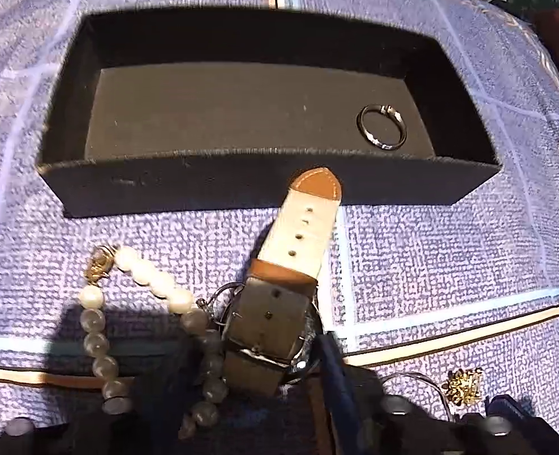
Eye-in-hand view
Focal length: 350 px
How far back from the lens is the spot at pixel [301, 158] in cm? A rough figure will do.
12 cm.

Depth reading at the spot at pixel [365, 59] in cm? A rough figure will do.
19 cm.

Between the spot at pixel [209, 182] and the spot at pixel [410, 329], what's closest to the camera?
The spot at pixel [209, 182].

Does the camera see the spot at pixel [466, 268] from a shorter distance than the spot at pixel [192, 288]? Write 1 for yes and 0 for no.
0

